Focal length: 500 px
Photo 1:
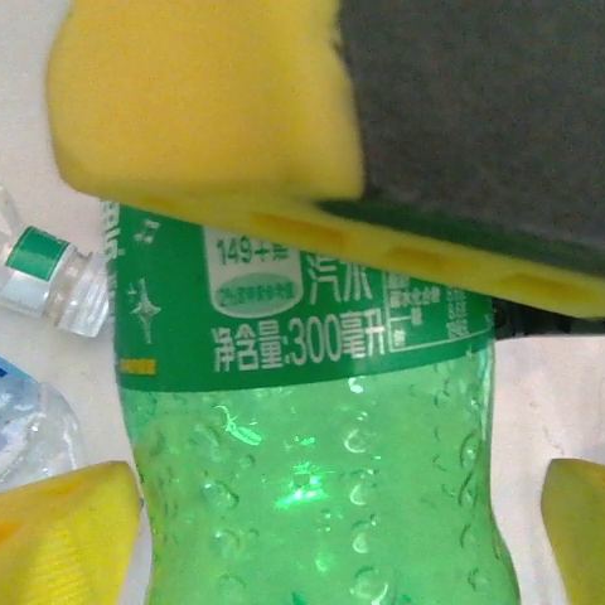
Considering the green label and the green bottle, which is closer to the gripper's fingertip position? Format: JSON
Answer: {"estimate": "green bottle"}
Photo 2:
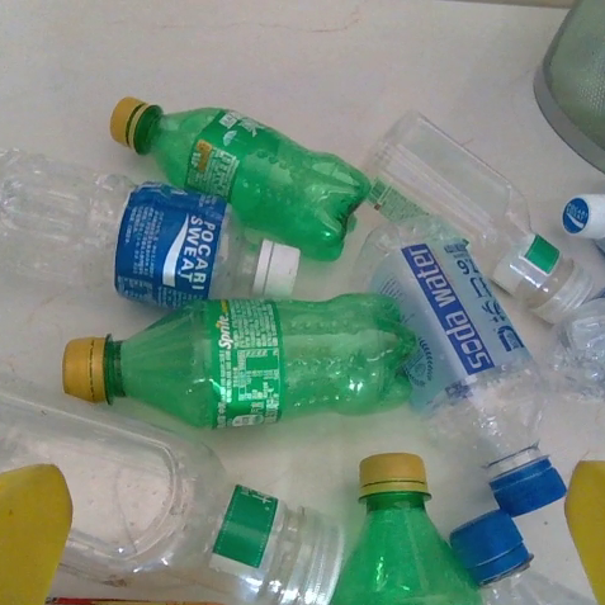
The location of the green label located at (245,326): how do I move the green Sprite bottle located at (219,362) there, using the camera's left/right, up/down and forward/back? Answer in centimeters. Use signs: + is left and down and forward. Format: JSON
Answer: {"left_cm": -1.0, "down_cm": -1.5, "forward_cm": 0.8}
